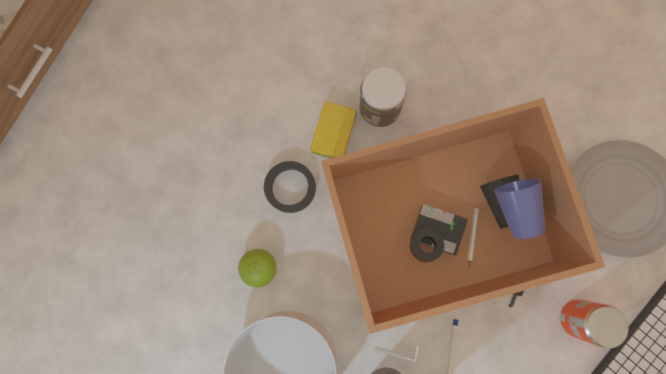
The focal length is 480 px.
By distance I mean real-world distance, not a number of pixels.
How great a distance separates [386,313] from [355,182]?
27.1cm

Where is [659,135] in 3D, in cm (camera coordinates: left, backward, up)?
(-66.6, -98.5, 10.5)

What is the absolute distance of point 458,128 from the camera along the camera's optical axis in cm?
83.2

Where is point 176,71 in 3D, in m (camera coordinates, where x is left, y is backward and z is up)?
(0.340, -1.049, 0.251)

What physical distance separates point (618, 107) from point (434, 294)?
54.2cm

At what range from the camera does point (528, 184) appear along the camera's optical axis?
2.918 ft

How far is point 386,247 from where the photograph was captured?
3.193 ft

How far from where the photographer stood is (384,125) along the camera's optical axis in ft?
3.258

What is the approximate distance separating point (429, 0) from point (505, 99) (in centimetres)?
27.3

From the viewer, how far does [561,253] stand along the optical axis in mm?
912

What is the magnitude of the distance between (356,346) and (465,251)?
0.943ft

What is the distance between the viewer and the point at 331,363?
0.945 metres

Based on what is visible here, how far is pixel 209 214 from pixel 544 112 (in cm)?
66.8

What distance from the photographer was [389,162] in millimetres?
977

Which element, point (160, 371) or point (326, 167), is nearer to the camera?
point (326, 167)

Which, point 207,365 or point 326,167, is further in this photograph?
point 207,365

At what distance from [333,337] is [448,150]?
44.4 centimetres

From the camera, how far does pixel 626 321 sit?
0.832 metres

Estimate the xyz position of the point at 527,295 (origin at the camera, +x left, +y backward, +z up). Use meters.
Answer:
(-0.383, -0.951, -0.214)

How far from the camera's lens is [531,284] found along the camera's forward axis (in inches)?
31.09
